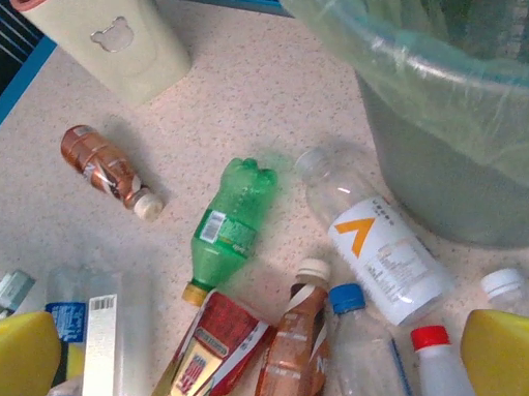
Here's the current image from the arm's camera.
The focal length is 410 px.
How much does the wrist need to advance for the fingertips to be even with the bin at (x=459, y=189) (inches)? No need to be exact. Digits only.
7
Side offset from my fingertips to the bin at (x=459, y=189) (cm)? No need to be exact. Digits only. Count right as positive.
13
